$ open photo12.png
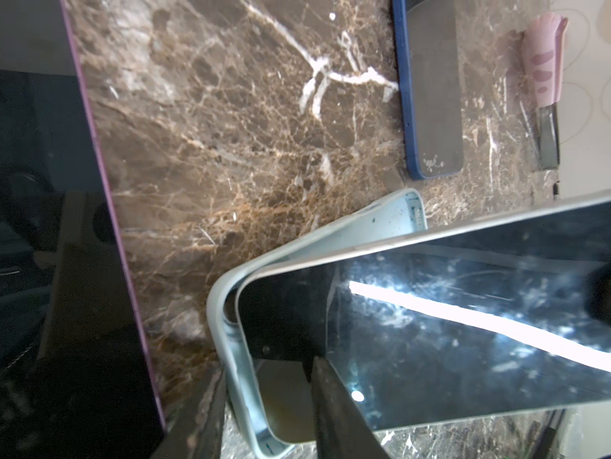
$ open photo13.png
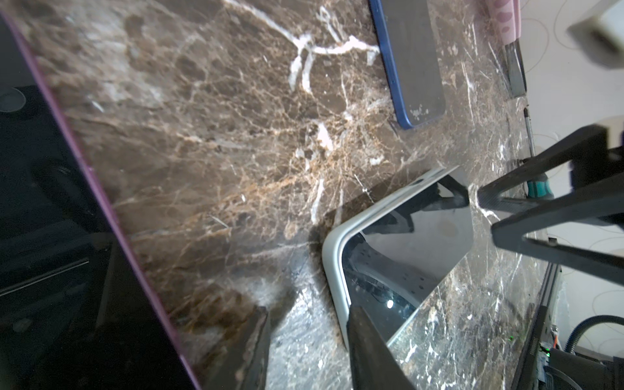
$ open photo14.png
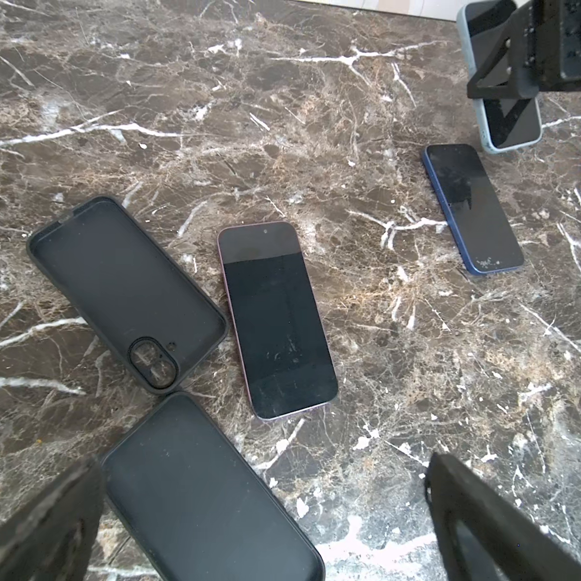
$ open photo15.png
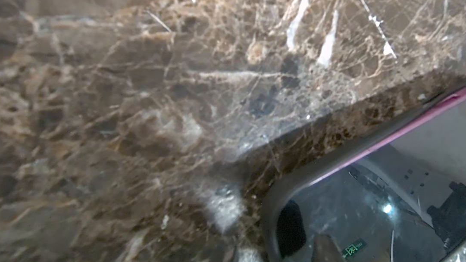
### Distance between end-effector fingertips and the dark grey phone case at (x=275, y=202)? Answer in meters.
Something like 0.016 m.

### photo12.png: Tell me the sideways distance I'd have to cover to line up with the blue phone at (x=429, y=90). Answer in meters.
0.112 m right.

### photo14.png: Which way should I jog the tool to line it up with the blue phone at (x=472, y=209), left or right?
For the blue phone at (x=472, y=209), it's right.

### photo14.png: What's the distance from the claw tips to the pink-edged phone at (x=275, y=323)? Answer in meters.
Looks like 0.167 m.

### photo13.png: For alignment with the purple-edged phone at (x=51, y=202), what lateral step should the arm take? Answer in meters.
Close to 0.068 m left.

